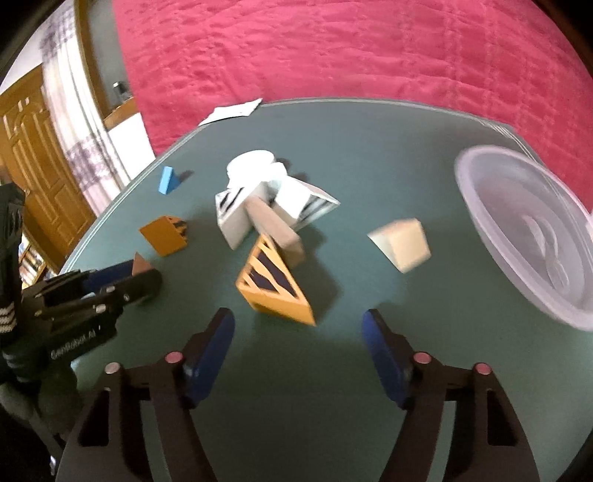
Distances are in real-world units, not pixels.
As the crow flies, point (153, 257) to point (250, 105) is 0.457 m.
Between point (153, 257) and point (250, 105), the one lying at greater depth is point (250, 105).
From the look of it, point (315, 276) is 0.153 m from the camera.
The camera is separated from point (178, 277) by 0.173 m.
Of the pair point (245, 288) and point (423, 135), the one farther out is point (423, 135).
